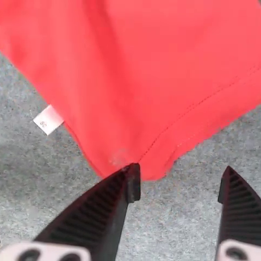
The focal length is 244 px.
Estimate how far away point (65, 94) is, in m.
0.177
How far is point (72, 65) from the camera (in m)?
0.165
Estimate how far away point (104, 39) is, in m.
0.161
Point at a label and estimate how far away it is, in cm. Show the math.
Location: (47, 120)
Edges: (41, 112), (55, 129)
Size in the image = sqrt((55 - 41)^2 + (129 - 112)^2) = 22 px
Real size: about 1.6 cm
Distance from the camera = focal length * real size / size in the image = 244 * 1.6 / 22 = 17.7 cm
